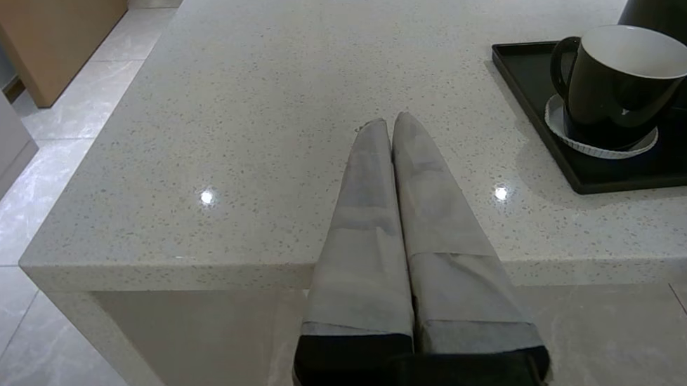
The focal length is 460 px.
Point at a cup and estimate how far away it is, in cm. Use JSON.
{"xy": [633, 64], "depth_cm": 38.6}
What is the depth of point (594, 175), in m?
0.41
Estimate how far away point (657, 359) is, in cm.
100.1
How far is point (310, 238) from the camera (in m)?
0.36
